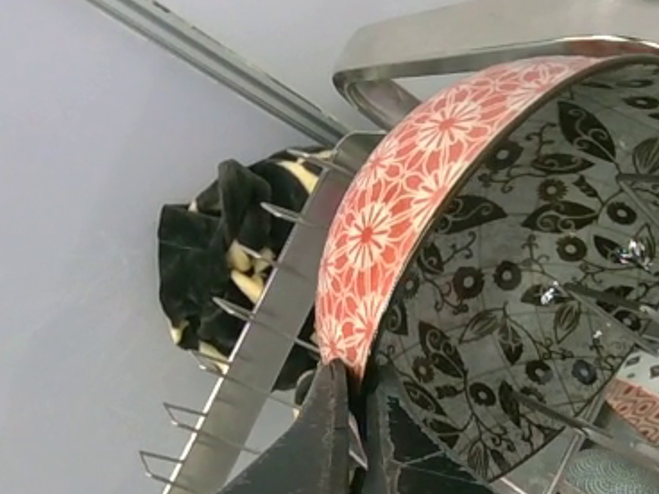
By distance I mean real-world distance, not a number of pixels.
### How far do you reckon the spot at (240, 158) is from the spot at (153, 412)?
33.1cm

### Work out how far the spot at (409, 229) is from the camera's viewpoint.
13.5cm

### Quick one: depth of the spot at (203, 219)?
78.2cm

